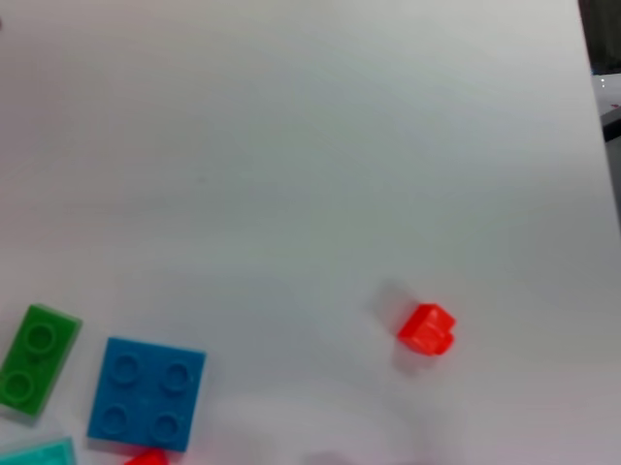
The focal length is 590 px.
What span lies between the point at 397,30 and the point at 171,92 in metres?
0.088

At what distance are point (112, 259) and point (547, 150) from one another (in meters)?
0.165

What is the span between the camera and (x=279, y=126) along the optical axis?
21.4 cm

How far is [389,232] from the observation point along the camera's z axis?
0.705 ft

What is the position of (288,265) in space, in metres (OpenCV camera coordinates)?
(-0.005, 0.011, 0.208)

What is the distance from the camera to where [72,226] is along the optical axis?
199mm

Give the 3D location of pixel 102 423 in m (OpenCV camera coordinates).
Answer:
(-0.062, 0.058, 0.183)

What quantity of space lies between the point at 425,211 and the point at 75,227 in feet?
0.403

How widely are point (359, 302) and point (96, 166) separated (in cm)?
10.2

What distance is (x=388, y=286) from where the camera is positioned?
212mm

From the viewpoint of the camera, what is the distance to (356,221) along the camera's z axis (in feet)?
0.701

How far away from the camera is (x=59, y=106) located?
0.204m

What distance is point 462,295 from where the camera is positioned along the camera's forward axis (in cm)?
21.6

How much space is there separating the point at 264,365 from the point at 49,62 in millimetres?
128

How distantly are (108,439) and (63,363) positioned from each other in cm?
2.9

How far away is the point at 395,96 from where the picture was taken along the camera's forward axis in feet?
0.727

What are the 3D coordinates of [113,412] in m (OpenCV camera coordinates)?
(-0.059, 0.055, 0.185)

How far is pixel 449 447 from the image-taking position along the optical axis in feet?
0.683
